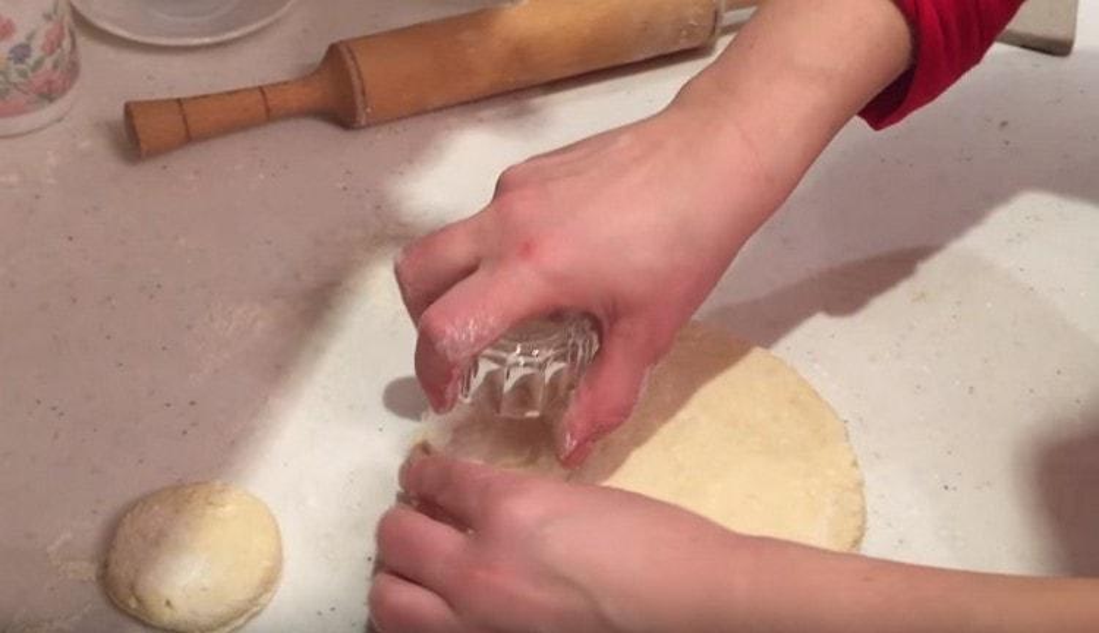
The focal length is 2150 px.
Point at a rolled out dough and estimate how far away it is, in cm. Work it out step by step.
Location: (707, 443)
Endpoints: (434, 421), (856, 465)
Size in the image = √((856 − 434)² + (465 − 421)²) = 424 px
True size ≈ 18.9 cm
Depth = focal length × true size / size in the image = 2150 × 18.9 / 424 = 95.8 cm
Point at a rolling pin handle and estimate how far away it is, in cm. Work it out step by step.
Location: (227, 112)
Endpoints: (128, 132), (339, 94)
Size in the image = √((339 − 128)² + (132 − 94)²) = 214 px
True size ≈ 10.7 cm
Depth = focal length × true size / size in the image = 2150 × 10.7 / 214 = 107.5 cm
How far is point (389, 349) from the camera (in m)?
1.01
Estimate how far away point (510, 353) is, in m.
0.91
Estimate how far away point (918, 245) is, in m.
1.07
